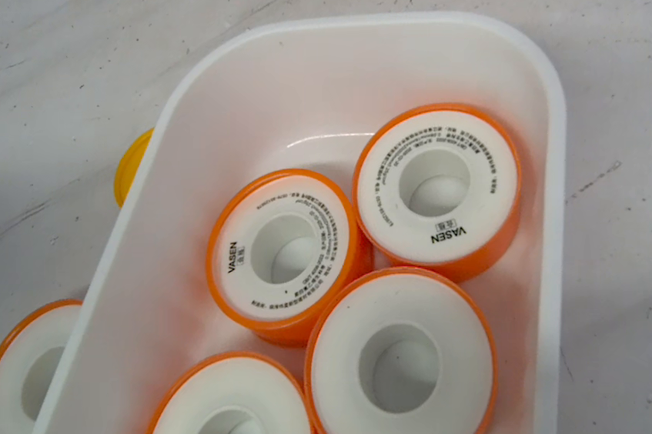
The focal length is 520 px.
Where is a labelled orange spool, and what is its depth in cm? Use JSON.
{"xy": [288, 242], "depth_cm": 24.1}
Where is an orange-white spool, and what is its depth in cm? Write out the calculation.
Location: (436, 181)
Edge pixels: (357, 163), (519, 210)
Span in pixels = sqrt((519 - 357)^2 + (210 - 163)^2) = 169 px
True span ≈ 7.3 cm
Depth = focal length * true span / span in pixels = 520 * 7.3 / 169 = 22.5 cm
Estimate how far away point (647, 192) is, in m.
0.221
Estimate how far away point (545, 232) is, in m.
0.156
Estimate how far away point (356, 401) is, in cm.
19.0
